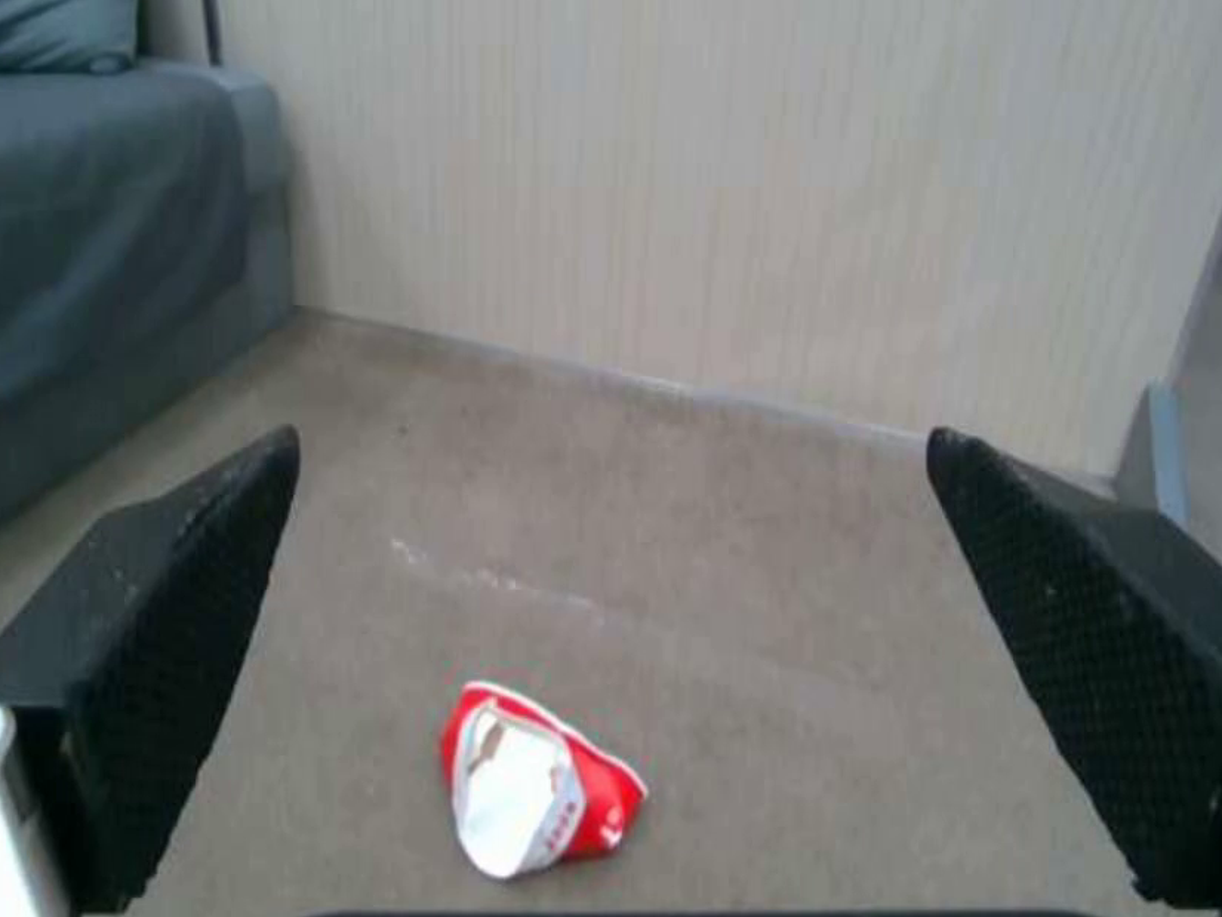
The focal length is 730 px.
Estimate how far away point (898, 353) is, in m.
0.99
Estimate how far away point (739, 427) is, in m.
1.04
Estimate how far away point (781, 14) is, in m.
0.88
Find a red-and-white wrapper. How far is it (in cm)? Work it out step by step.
Pixel: (536, 799)
Opposite edges: (440, 742), (606, 852)
Span in the image = √((606 − 440)² + (852 − 742)²) = 199 px
True span ≈ 14.5 cm
Distance = focal length × true span ÷ span in the image = 730 × 14.5 ÷ 199 = 53.2 cm
